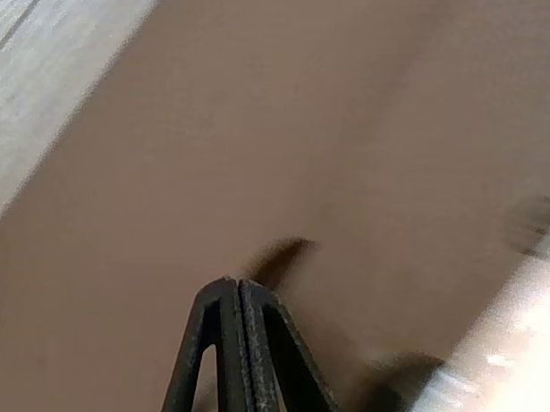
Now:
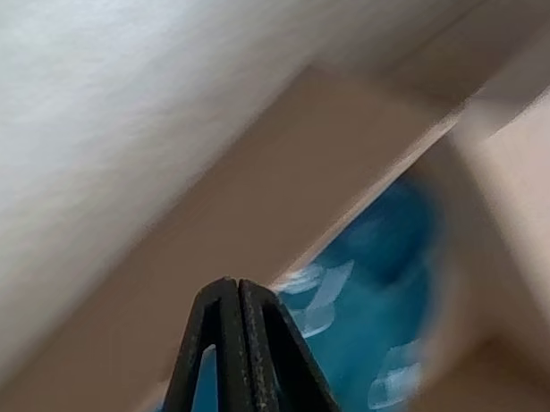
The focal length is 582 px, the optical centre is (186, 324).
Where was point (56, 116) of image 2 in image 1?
out of view
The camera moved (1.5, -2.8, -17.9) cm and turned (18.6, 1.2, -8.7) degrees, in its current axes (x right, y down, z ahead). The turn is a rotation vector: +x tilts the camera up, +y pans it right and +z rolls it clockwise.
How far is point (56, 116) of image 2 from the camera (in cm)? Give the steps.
Same point in image 1: out of view, so can't triangulate
Estimated depth ≈ 29.5 cm
